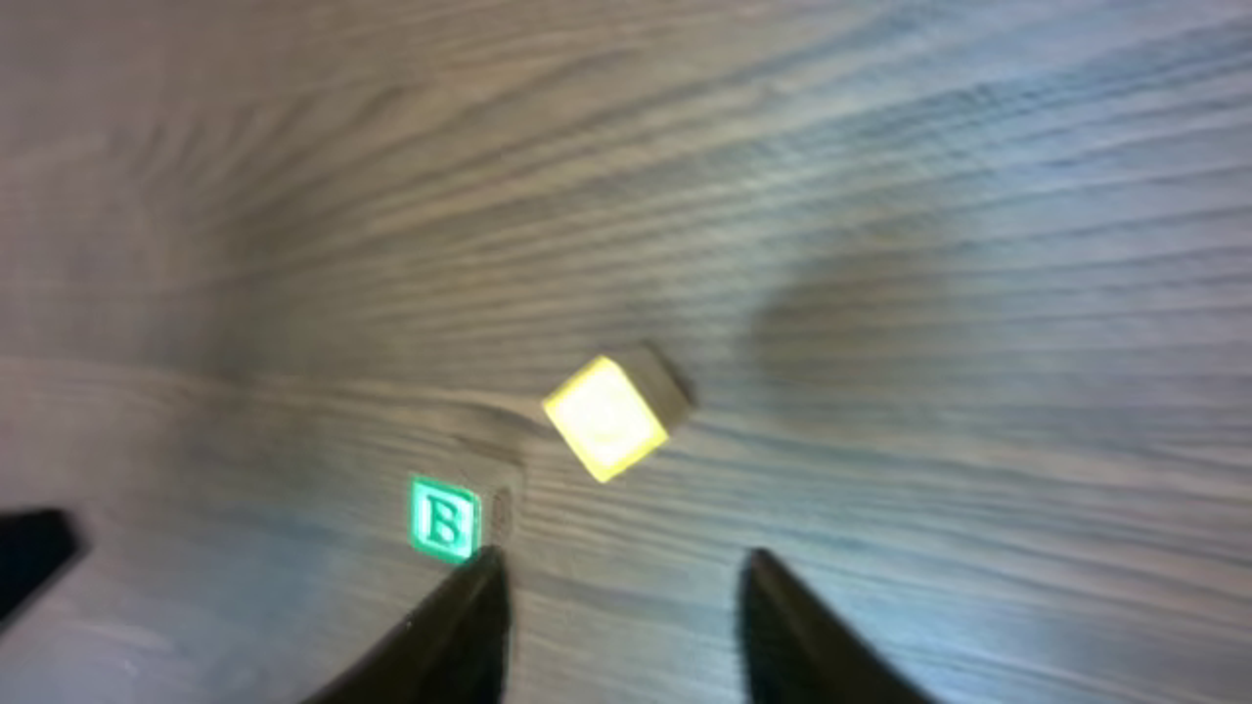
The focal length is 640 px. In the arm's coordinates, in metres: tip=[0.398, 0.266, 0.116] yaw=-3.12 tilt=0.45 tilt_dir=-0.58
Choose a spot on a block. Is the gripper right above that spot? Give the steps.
Block: pixel (619, 407)
Going straight down, the gripper lands at: (760, 395)
Error right in the picture ≈ -0.038 m
Error up in the picture ≈ 0.000 m
Picture right, in the arm's axes = (cos(yaw), sin(yaw)) = (cos(-3.12), sin(-3.12)) = (-1.000, -0.022)
Picture up, in the arm's axes = (-sin(yaw), cos(yaw)) = (0.022, -1.000)
Move = error right × picture right + error up × picture up = -0.038 × (-1.000, -0.022) + 0.000 × (0.022, -1.000) = (0.038, 0.001) m
Goal = tip + move = (0.398, 0.266) + (0.038, 0.001) = (0.436, 0.267) m
Length of the move = √(0.038² + 0.001²) = 0.038 m
Lined up (within 0.02 m)? 0.038 ≥ 0.02, so no
